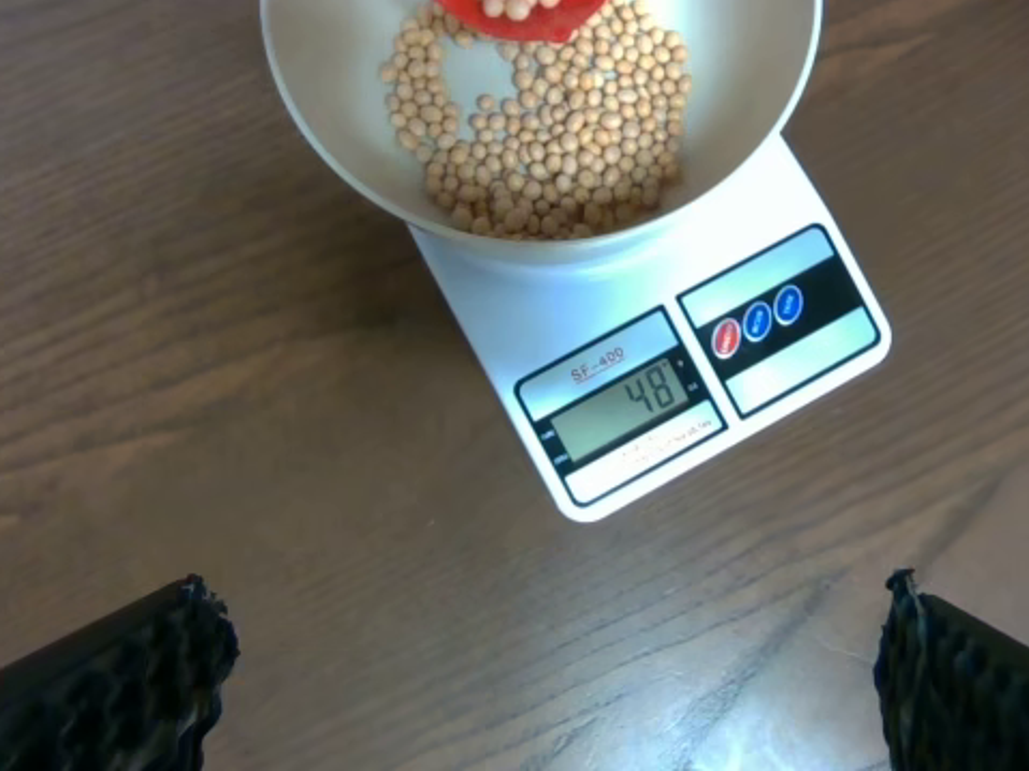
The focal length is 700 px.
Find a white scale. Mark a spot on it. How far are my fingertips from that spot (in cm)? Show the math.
Where the fingertips would meet: at (554, 632), depth ~ 9.5 cm
White scale: at (651, 355), depth ~ 27.3 cm
Forward = object depth - fingertip depth = 27.3 - 9.5 = 17.8 cm
Right of the fingertips ~ 3.6 cm
Down from the fingertips ~ -4.6 cm
Straight-line distance = sqrt(forward**2 + right**2 + down**2) = sqrt(17.8**2 + 3.6**2 + (-4.6)**2) = 18.7 cm
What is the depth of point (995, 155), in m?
0.306
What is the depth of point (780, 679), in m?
0.272
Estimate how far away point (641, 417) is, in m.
0.271
